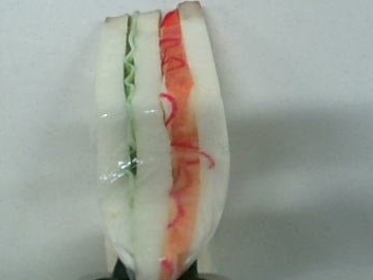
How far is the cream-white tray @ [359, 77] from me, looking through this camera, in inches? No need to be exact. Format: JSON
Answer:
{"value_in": 8}
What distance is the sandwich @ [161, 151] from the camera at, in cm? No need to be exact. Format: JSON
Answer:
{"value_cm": 14}
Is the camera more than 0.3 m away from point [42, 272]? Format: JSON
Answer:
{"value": false}
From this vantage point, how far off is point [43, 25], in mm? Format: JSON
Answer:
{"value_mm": 198}
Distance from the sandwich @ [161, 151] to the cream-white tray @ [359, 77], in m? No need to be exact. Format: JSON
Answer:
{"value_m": 0.12}
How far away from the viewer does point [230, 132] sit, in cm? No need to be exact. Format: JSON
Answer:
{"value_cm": 21}
